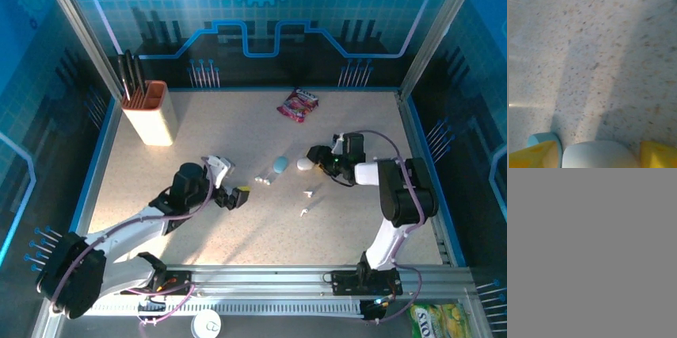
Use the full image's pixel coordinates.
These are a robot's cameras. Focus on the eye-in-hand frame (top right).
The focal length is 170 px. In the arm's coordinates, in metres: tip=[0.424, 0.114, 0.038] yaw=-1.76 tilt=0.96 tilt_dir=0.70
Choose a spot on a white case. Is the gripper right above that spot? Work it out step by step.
White case: at (599, 167)
Spot straight below the gripper: (607, 147)
Offset right in the picture: about 0.001 m
Offset up in the picture: about -0.009 m
Picture right, in the arm's axes = (cos(yaw), sin(yaw)) = (cos(-1.76), sin(-1.76)) = (-0.188, -0.982)
Picture up, in the arm's axes = (-sin(yaw), cos(yaw)) = (0.982, -0.188)
Move = offset right * picture right + offset up * picture up = 0.001 * (-0.188, -0.982) + (-0.009) * (0.982, -0.188) = (-0.009, 0.001) m
New position = tip + move = (0.424, 0.114) + (-0.009, 0.001) = (0.415, 0.115) m
Distance to move = sqrt((-0.009)^2 + 0.001^2) = 0.009 m
Lined up (within 0.02 m)? 0.009 < 0.02, so yes
